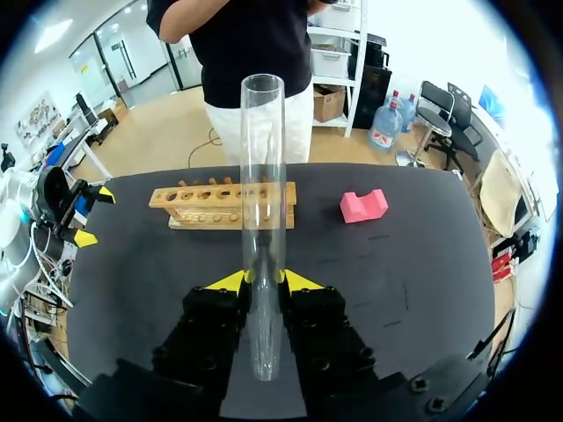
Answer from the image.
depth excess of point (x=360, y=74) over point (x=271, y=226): 94 cm
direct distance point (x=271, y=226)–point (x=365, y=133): 195 cm
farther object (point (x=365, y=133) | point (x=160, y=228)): Point (x=365, y=133)
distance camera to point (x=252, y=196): 10 cm
